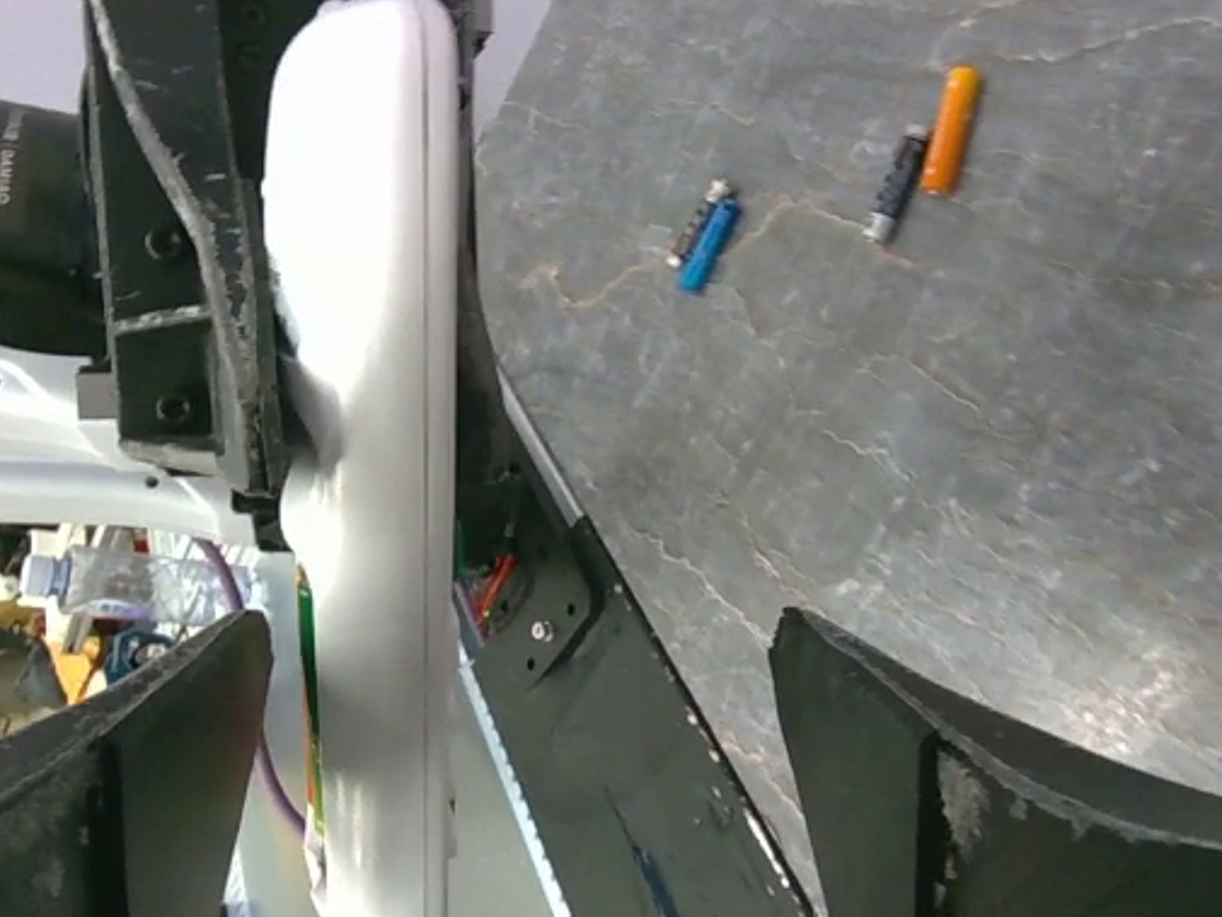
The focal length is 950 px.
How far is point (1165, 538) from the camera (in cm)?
26.1
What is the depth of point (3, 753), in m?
0.090
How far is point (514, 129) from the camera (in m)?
0.592
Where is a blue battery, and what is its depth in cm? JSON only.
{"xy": [719, 226], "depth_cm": 41.8}
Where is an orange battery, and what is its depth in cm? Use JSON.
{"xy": [961, 88], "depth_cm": 32.8}
